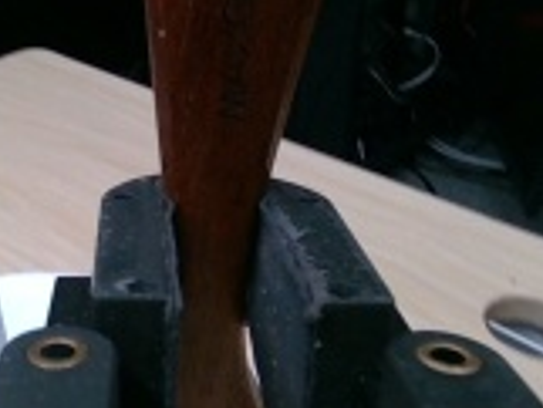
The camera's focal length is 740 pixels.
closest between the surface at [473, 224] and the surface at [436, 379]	the surface at [436, 379]
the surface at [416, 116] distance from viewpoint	1838 mm
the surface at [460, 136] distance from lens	1984 mm
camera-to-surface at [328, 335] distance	74 mm
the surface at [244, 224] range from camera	93 mm
